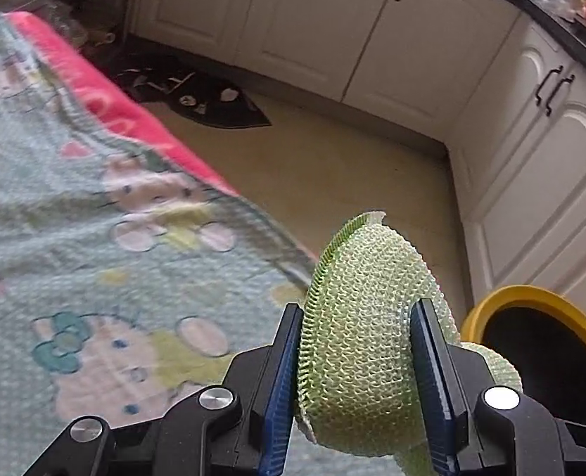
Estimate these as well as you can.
- What distance is the dark mat at column 206, row 99 from the camera at (m)? Roughly is fine.
- The camera is 1.39 metres from the dark mat at column 206, row 99.
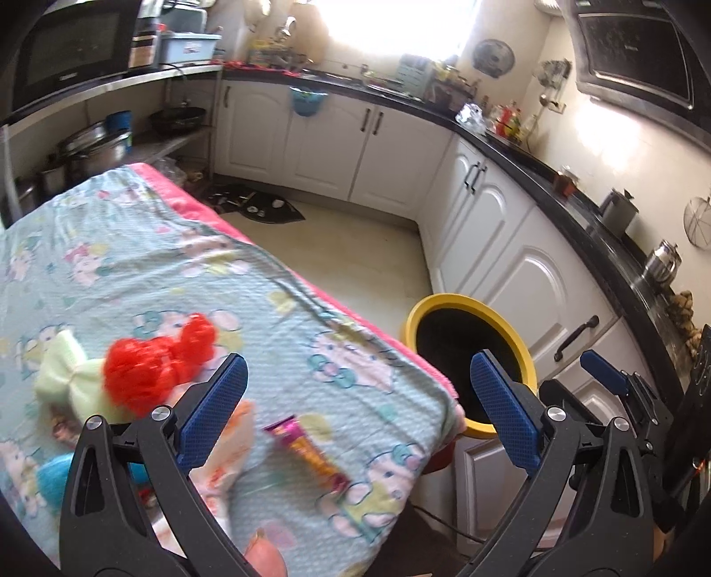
- What distance is the red crumpled bag at column 151, row 360 from the camera at (m)? Roughly is fine.
- The camera is 0.16 metres from the red crumpled bag at column 151, row 360.
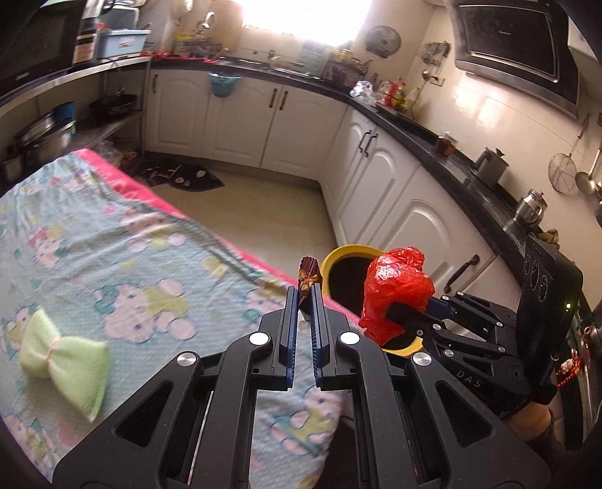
- What distance is the red bag at column 395, row 289 from the camera at (m)? Roughly is fine.
- The camera is 0.15 metres from the red bag at column 395, row 289.
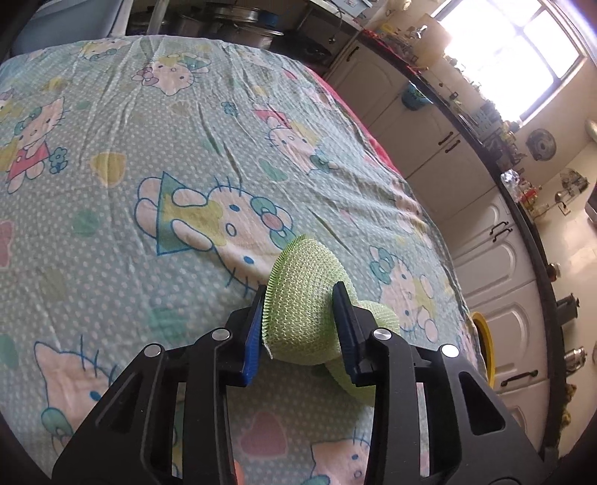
- What distance is the spot at column 330, row 412 from the camera at (m)? Roughly is fine.
- The camera is 0.13 metres from the spot at column 330, row 412.
